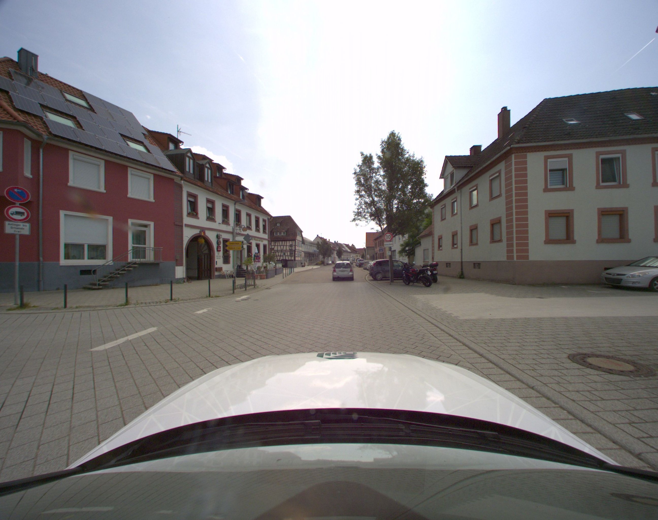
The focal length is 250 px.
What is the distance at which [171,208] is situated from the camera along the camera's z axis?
698 inches

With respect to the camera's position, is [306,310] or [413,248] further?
[413,248]

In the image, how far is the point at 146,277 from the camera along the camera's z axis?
50.2ft

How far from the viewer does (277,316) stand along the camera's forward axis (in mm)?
6913

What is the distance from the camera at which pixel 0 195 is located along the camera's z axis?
10900mm

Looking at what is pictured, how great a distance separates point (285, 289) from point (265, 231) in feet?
65.4

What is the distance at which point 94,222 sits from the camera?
46.2 feet

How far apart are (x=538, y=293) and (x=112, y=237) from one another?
2217 cm

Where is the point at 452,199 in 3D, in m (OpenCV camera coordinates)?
(9.97, -4.85, 20.66)

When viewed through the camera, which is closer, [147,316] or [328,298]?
[147,316]

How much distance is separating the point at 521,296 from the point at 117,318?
13.3 metres

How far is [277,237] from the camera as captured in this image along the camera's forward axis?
58.1 metres

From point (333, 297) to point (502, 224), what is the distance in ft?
35.0

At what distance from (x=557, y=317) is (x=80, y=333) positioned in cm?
1120

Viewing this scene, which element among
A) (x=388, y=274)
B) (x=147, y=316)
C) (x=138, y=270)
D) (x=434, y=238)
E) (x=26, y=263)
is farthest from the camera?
(x=434, y=238)

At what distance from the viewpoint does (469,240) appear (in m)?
17.8

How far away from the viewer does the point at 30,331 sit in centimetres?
568

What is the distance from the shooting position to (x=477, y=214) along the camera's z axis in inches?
656

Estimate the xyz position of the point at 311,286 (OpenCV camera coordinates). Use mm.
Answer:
(-1472, 1832, 16583)

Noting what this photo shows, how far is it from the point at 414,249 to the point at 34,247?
107 feet

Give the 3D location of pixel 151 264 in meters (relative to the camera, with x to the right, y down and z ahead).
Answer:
(-11.53, 0.37, 15.56)

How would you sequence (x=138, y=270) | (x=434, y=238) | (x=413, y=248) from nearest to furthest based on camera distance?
(x=138, y=270), (x=434, y=238), (x=413, y=248)
